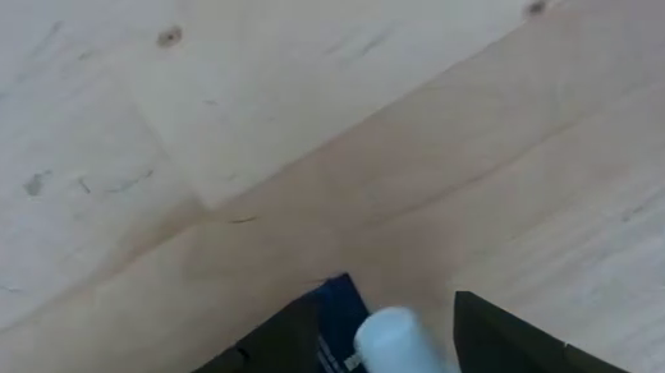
Q: State the lateral offset of the white-capped tube at [398, 371] with respect to the gripper tips. (in centimetres) Use signs: + is right.
A: 0.3
Q: Tell me which way, left or right, the TCP should go for the dark blue packet at [334, 364].
A: left
Q: Checking: how far is the dark blue packet at [334, 364] from my camera right now in centimetres?
A: 10.5
Q: What depth does the camera see the white-capped tube at [398, 371] at in centimetres?
A: 9.9
Q: According to the camera on the gripper, do we move up or down to point at the dark blue packet at [334, 364]?
A: down
